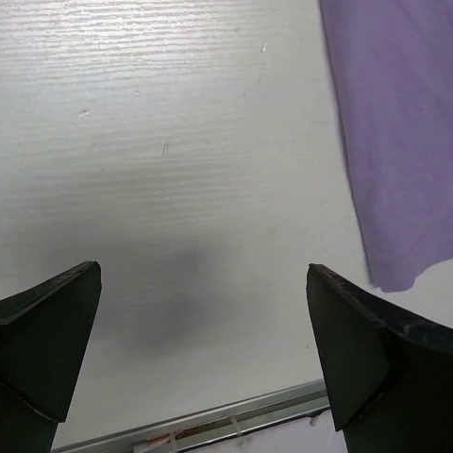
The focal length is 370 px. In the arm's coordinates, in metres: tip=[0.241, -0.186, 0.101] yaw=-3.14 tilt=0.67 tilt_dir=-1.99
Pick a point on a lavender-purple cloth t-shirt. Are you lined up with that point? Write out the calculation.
Lavender-purple cloth t-shirt: pixel (427, 71)
Where the gripper would land, going straight down: (163, 218)
Offset right in the picture: about 0.182 m
Offset up in the picture: about 0.093 m
Picture right, in the arm's axes = (cos(yaw), sin(yaw)) = (cos(-3.14), sin(-3.14)) = (-1.000, -0.002)
Picture up, in the arm's axes = (-sin(yaw), cos(yaw)) = (0.002, -1.000)
Move = offset right * picture right + offset up * picture up = 0.182 * (-1.000, -0.002) + 0.093 * (0.002, -1.000) = (-0.182, -0.093) m
New position = tip + move = (0.241, -0.186) + (-0.182, -0.093) = (0.059, -0.279) m
Distance to move = sqrt((-0.182)^2 + (-0.093)^2) = 0.204 m
Lined up (within 0.02 m)? 0.204 >= 0.02, so no
